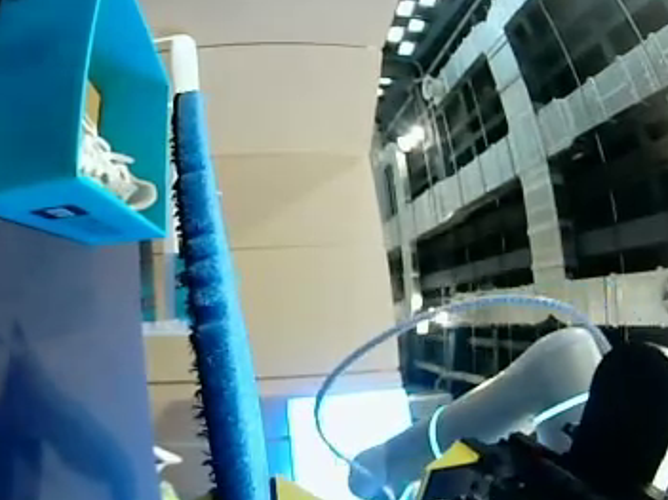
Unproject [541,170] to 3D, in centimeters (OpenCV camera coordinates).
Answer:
(262.2, -109.2, 454.4)

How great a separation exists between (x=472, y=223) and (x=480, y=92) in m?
2.10

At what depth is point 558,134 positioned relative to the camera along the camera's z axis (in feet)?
13.80

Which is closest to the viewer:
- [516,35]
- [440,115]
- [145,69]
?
[145,69]

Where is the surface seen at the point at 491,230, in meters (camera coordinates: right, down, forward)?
(2.402, -0.360, 5.807)

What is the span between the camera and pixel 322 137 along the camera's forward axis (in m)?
2.68

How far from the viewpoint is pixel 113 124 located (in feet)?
2.07

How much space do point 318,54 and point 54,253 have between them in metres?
2.20

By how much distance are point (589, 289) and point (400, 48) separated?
482.8cm

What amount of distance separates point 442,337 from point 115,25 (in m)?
6.62

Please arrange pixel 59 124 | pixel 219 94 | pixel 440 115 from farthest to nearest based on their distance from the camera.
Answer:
pixel 440 115 > pixel 219 94 > pixel 59 124

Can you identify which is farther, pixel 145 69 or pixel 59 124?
pixel 145 69

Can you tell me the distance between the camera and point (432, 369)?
262.30 inches

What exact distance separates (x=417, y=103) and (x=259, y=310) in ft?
19.96

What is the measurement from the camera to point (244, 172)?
260.8 cm

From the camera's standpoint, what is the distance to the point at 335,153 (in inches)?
109.56

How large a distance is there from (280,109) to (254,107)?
6.65 inches

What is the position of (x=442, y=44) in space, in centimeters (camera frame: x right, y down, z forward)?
(200.3, -364.2, 626.1)

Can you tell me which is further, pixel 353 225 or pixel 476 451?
pixel 353 225

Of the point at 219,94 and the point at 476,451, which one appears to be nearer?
the point at 476,451

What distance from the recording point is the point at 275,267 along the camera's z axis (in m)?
2.44

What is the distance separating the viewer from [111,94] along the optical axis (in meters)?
0.63

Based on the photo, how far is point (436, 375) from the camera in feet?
21.44
